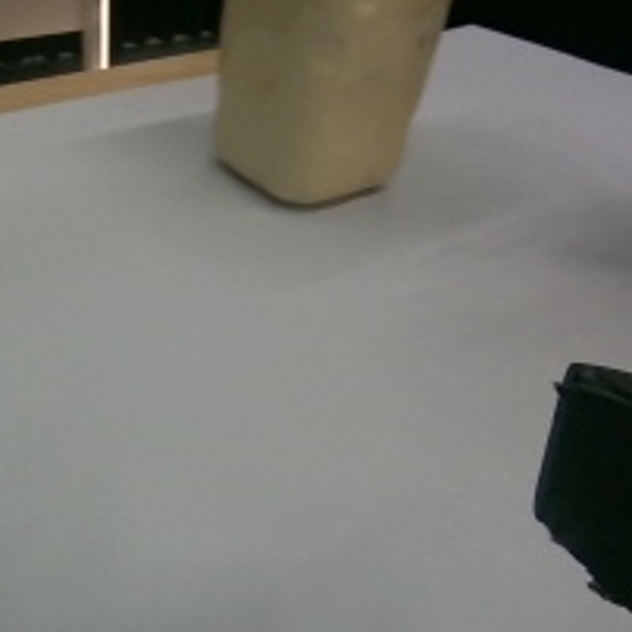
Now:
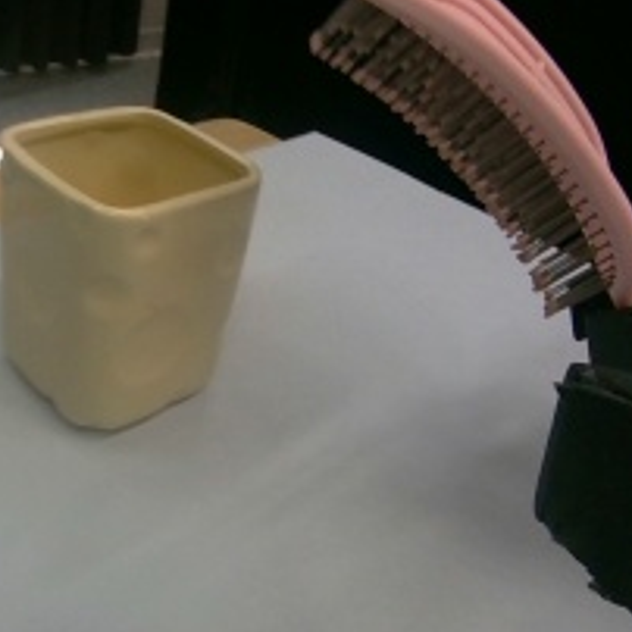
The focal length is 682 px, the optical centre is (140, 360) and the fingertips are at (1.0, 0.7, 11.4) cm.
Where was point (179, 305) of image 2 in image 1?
[385, 73]
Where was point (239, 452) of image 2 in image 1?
[424, 228]
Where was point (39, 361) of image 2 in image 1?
[252, 143]
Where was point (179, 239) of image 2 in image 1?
[394, 1]
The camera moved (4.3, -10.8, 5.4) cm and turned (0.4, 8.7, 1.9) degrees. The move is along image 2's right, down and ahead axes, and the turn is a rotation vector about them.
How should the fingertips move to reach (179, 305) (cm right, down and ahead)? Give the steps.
Same point in image 1: (385, 73)
Lens distortion: small
With the camera's turn undone = (385, 73) rotated by (-0.4, -8.7, -1.9) degrees = (264, 84)
Parallax in y = 84 - 305 = -221 px
Pixels from centre = 84 - 360 = -276 px
Depth = (focal length * move down - pixels from centre * move ahead) / parallax = (682 * (-10.8) - (-276) * 5.4) / (-221) = (-7365.6 - (-1490.4)) / (-221) = -5875.2 / (-221) = 26.6 cm
Right of the camera = (x - centre x) * depth / focal length = (179 - 140) * 26.6 / 682 = 1.5 cm
Down from the camera = (y - centre y) * depth / focal length = (305 - 360) * 26.6 / 682 = -2.1 cm
Offset = (right, down, depth) - fingertips = (1.5, -2.1, 26.6) - (1.0, 0.7, 11.4) = (0.5, -2.8, 15.2) cm
Between the fingers? no
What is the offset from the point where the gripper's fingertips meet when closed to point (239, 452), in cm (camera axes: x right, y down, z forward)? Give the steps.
Same point in image 1: (424, 228)
Lens distortion: small
With the camera's turn undone = (424, 228) rotated by (-0.4, -8.7, -1.9) degrees = (304, 232)
Parallax in y = 232 - 452 = -220 px
Pixels from centre = 232 - 360 = -128 px
Depth = (focal length * move down - pixels from centre * move ahead) / parallax = (682 * (-10.8) - (-128) * 5.4) / (-220) = (-7365.6 - (-691.2)) / (-220) = -6674.4 / (-220) = 30.3 cm
Right of the camera = (x - centre x) * depth / focal length = (239 - 140) * 30.3 / 682 = 4.4 cm
Down from the camera = (y - centre y) * depth / focal length = (452 - 360) * 30.3 / 682 = 4.1 cm
Offset = (right, down, depth) - fingertips = (4.4, 4.1, 30.3) - (1.0, 0.7, 11.4) = (3.4, 3.4, 18.9) cm
Between the fingers? no
